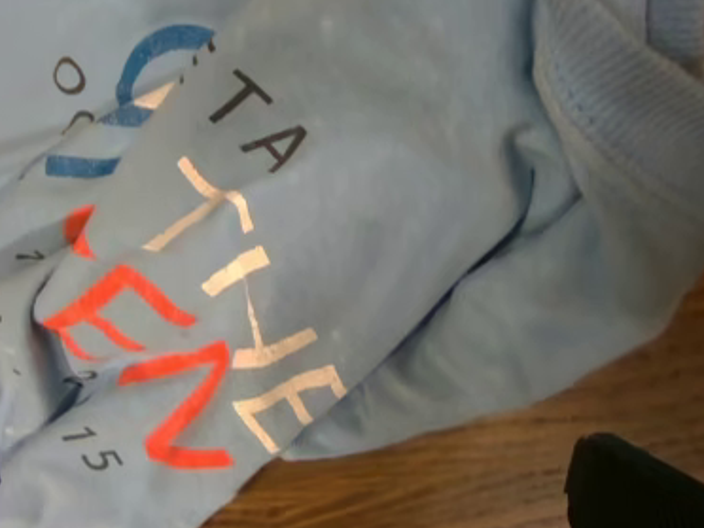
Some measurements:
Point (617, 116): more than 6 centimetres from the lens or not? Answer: Yes
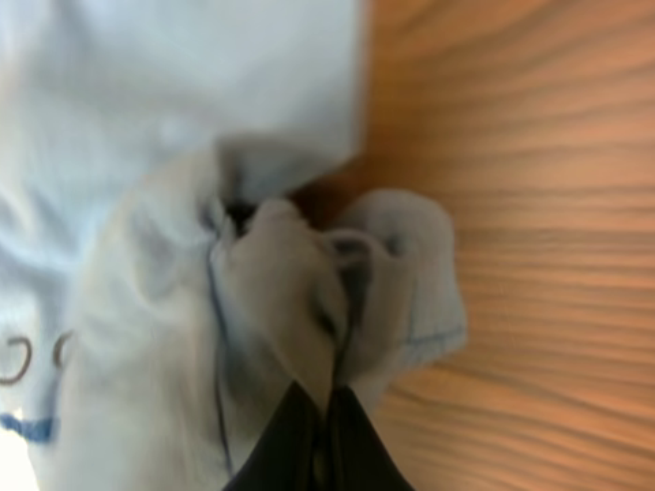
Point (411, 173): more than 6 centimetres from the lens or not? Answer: Yes
